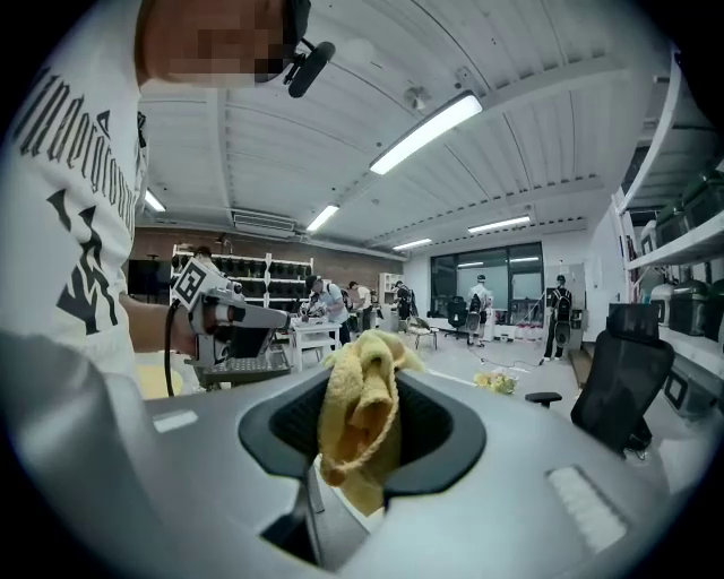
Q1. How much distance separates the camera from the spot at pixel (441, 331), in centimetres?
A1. Its depth is about 470.3 cm.

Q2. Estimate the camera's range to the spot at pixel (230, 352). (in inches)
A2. I'd say 8.5 in.

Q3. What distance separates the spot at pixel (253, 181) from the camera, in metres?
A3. I'd say 2.168 m.

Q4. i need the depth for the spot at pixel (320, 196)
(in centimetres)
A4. Somewhere near 276.9 cm.

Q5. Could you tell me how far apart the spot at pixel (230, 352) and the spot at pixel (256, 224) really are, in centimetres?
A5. Best guess: 376.9 cm.

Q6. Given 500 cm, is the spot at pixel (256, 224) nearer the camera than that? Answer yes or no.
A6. Yes

